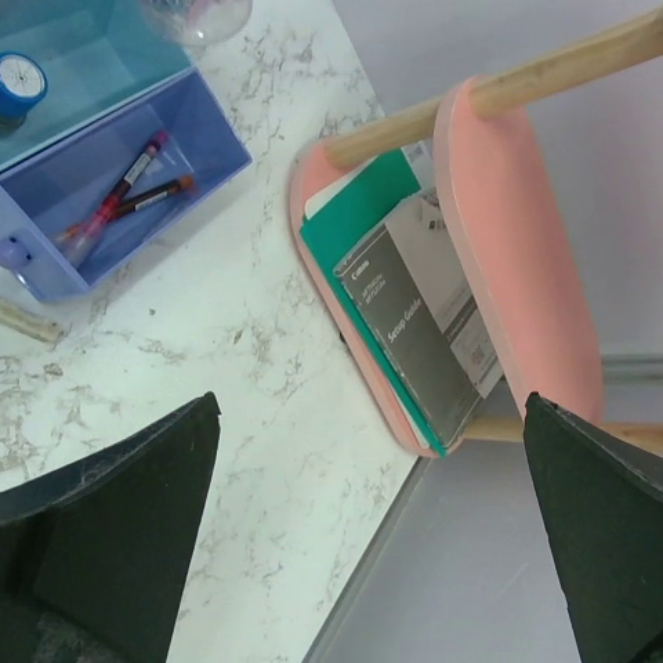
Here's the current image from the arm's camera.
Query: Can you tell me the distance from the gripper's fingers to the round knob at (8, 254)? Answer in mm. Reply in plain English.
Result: I'd put it at 275 mm.
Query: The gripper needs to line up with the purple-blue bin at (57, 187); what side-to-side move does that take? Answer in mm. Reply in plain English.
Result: Approximately 215 mm left.
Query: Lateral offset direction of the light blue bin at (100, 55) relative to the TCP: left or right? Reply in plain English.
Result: Left, that's it.
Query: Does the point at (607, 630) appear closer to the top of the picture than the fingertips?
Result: No.
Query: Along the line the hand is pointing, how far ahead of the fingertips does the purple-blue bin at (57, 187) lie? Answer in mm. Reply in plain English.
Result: It's 235 mm.
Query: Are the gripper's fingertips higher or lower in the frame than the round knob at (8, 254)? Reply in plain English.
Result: The gripper's fingertips are lower in the frame.
